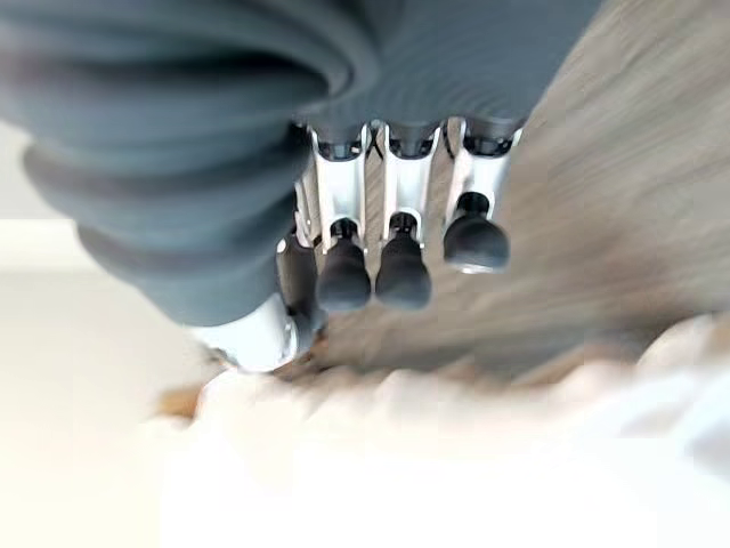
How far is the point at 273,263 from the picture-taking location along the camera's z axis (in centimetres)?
13.8

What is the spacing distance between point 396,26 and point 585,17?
0.048 meters

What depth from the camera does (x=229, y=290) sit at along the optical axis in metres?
0.121

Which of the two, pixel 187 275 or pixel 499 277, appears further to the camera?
pixel 499 277

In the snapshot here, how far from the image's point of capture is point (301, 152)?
0.254 feet

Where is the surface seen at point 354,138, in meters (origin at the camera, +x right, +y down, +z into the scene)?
(0.002, -0.050, 0.116)

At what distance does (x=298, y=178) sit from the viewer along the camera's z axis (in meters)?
0.082

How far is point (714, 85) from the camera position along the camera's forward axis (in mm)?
465

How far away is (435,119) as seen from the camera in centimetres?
8.7

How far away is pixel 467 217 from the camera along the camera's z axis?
0.128 m

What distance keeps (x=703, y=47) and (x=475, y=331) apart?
0.630 meters

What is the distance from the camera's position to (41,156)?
0.202 feet

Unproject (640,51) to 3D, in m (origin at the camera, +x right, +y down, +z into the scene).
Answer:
(0.438, -0.362, 0.536)

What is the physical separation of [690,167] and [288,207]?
2.150ft

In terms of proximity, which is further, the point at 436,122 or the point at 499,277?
the point at 499,277

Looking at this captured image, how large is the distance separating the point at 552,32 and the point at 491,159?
5.0 cm

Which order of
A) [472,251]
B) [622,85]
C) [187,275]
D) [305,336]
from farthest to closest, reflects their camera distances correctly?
1. [622,85]
2. [305,336]
3. [472,251]
4. [187,275]

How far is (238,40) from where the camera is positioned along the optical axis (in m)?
0.049

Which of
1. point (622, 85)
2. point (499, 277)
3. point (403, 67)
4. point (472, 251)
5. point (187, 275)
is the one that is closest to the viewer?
point (403, 67)

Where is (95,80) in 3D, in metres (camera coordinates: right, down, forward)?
(-0.031, -0.026, 0.044)

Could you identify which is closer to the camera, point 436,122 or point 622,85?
point 436,122

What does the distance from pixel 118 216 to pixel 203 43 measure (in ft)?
0.119

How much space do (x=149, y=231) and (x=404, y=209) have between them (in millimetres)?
95
